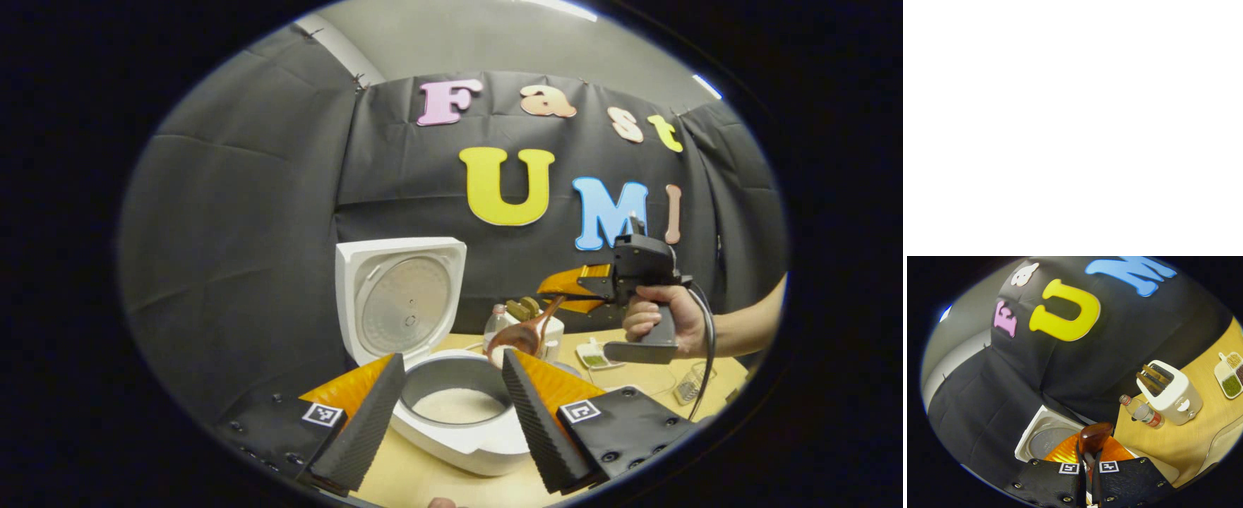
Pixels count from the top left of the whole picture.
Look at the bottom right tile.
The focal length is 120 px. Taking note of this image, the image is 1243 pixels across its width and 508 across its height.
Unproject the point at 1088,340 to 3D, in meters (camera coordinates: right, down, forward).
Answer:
(0.057, -0.208, 0.458)

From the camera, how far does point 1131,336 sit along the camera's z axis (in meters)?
0.39

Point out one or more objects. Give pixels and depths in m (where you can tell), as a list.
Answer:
- spoon handle (1092, 439): 0.071 m
- clear tray (1229, 433)
- white toaster (1172, 394): 0.199 m
- water bottle (1144, 413)
- wooden table (1178, 445)
- lid (1044, 438)

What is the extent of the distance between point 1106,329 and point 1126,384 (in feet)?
1.06

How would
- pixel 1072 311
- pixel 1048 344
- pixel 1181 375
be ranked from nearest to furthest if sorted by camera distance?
pixel 1181 375 < pixel 1072 311 < pixel 1048 344

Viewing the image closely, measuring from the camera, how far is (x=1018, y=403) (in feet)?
2.36

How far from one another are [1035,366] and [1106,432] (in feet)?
2.07

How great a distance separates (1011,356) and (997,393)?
0.38 meters

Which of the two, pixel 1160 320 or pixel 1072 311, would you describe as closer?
pixel 1160 320

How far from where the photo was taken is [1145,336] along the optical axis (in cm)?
36.8

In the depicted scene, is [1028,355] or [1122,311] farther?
[1028,355]

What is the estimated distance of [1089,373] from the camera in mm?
565

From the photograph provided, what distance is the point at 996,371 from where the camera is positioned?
655 millimetres

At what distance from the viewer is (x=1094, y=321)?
0.41 meters

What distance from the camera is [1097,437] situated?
0.233 feet

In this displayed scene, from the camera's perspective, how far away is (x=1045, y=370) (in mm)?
640

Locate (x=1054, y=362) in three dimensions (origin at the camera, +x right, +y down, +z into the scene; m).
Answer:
(-0.113, -0.115, 0.586)

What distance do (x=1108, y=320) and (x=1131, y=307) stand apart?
0.407 ft
